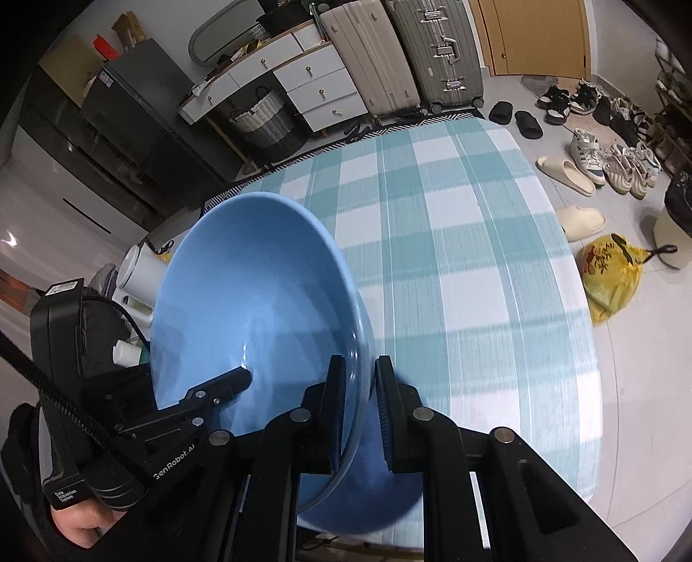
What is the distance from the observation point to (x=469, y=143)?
0.40 meters

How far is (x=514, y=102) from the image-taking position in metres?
1.01

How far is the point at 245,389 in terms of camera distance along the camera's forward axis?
6.86 inches

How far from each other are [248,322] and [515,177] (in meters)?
0.42

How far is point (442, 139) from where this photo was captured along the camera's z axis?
1.403 ft

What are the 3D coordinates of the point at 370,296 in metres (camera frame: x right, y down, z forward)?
(0.015, -0.003, 0.355)

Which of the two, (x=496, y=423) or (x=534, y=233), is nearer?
(x=496, y=423)

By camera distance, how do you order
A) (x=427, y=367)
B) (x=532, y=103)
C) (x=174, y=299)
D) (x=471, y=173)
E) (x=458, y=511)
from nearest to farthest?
1. (x=458, y=511)
2. (x=174, y=299)
3. (x=427, y=367)
4. (x=471, y=173)
5. (x=532, y=103)

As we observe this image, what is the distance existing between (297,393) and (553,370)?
0.27 meters

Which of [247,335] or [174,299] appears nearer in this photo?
[174,299]

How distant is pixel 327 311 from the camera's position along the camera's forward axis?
0.17 m

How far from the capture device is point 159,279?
0.60 meters

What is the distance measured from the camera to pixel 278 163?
5.073 ft

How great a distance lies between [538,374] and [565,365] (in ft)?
0.12

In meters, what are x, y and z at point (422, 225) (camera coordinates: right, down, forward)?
(0.093, -0.106, 0.367)

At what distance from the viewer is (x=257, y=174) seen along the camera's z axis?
1602 millimetres

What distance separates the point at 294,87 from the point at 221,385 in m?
1.52
